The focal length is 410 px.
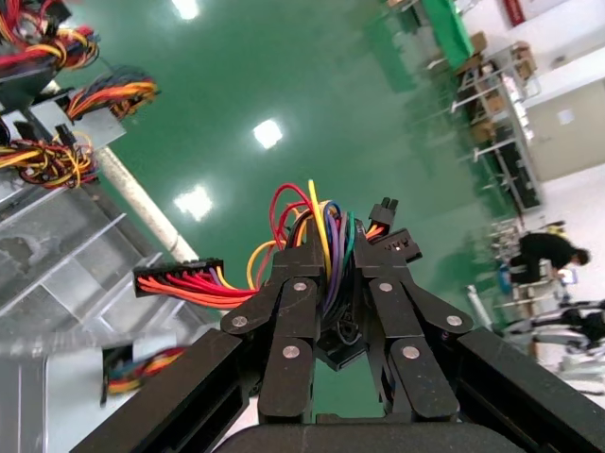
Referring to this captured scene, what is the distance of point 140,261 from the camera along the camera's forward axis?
25.98 inches

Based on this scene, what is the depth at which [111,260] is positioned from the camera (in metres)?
0.628

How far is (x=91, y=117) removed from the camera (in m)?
0.485

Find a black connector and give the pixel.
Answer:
(396, 241)

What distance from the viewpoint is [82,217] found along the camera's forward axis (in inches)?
24.03
